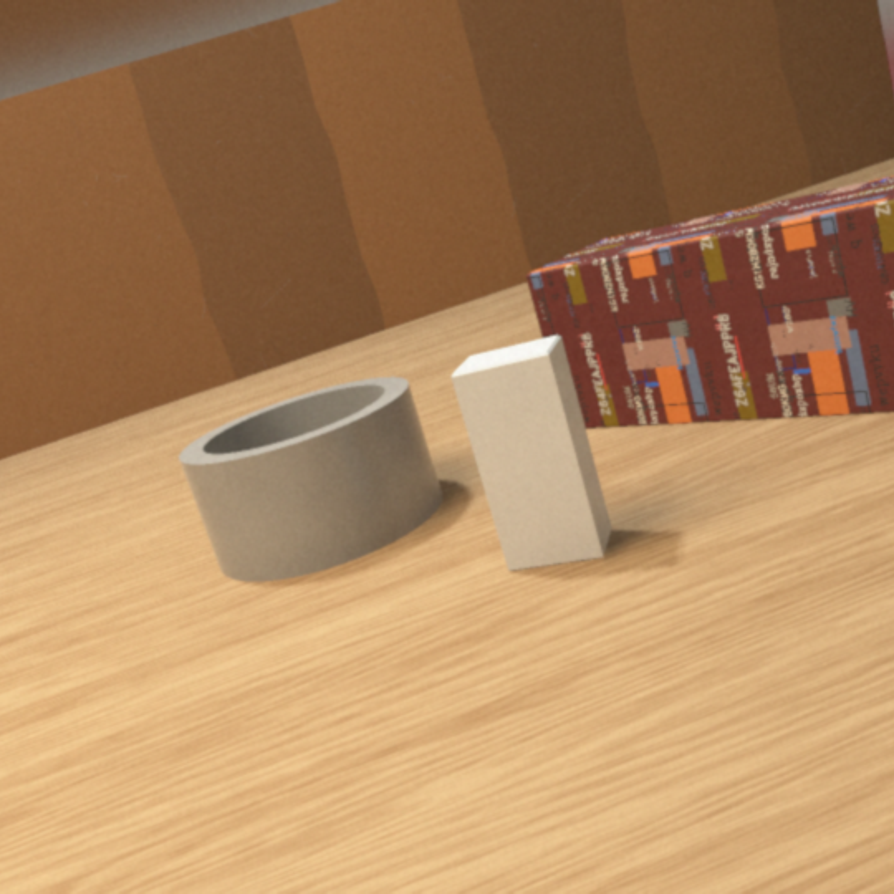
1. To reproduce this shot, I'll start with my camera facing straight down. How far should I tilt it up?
approx. 75 deg
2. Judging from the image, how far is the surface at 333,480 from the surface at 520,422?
approx. 8.8 centimeters
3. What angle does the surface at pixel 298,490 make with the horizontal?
approx. 90 deg
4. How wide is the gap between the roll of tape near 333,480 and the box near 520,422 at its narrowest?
approx. 5.7 centimeters
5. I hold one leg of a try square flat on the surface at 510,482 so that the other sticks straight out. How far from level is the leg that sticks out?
approx. 0 deg
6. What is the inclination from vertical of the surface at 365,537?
approx. 0 deg
